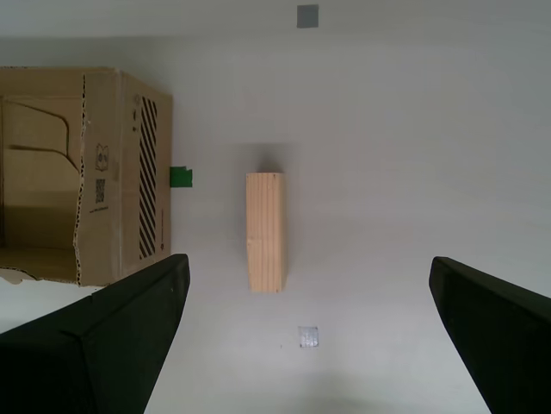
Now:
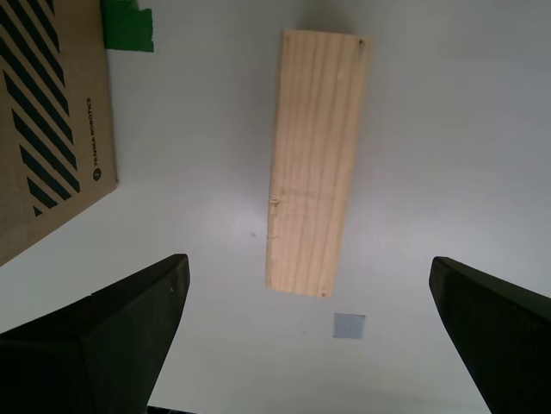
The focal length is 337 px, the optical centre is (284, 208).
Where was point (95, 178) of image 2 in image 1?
[161, 248]
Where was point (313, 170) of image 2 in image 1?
[263, 226]
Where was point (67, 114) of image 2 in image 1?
[154, 215]
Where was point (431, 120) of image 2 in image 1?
[327, 205]
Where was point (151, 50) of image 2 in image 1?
[191, 186]
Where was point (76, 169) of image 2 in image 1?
[155, 241]
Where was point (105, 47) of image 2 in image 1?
[170, 186]
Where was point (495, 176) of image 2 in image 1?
[366, 230]
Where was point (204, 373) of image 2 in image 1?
[217, 391]
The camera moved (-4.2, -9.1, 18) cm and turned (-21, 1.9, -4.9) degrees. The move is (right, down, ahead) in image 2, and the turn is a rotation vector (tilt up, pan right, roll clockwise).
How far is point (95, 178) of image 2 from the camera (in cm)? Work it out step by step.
Same point in image 1: (161, 248)
Lens distortion: small
With the camera's turn undone = (161, 248) rotated by (21, -1.9, 4.9) degrees = (146, 110)
Disparity in y = 110 - 178 = -68 px
Pixels from centre = 110 - 208 = -98 px
Depth = (focal length * move down - pixels from centre * move ahead) / disparity = (337 * (-9.1) - (-98) * 18) / (-68) = (-3066.7 - (-1764)) / (-68) = -1302.7 / (-68) = 19.2 cm
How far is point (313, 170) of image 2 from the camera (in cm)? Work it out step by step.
Same point in image 1: (263, 226)
Lens distortion: small
With the camera's turn undone = (263, 226) rotated by (21, -1.9, 4.9) degrees = (254, 96)
Disparity in y = 96 - 170 = -74 px
Pixels from centre = 96 - 208 = -112 px
Depth = (focal length * move down - pixels from centre * move ahead) / disparity = (337 * (-9.1) - (-112) * 18) / (-74) = (-3066.7 - (-2016)) / (-74) = -1050.7 / (-74) = 14.2 cm
